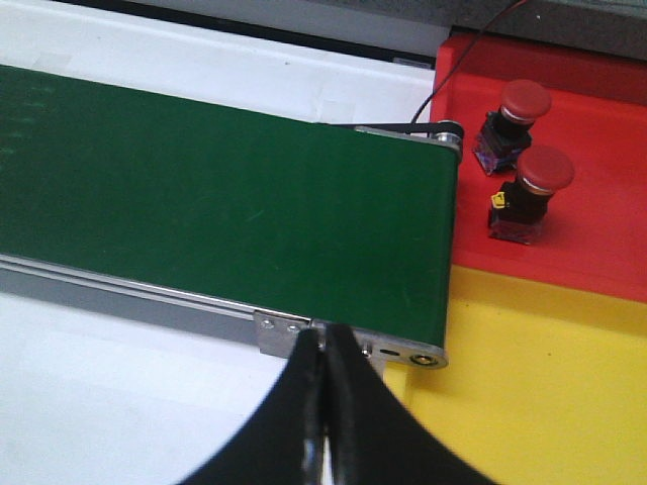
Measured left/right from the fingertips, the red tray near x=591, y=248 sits 0.210 m right.
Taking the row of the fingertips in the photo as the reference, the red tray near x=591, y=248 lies above it.
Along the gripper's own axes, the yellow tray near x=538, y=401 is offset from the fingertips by 0.140 m right, 0.152 m down and 0.175 m forward.
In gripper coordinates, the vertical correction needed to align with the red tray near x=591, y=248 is 0.081 m down.
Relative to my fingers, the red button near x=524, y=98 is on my right.
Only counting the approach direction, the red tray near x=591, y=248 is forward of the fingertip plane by 0.271 m.
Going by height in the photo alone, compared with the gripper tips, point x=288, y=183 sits higher.
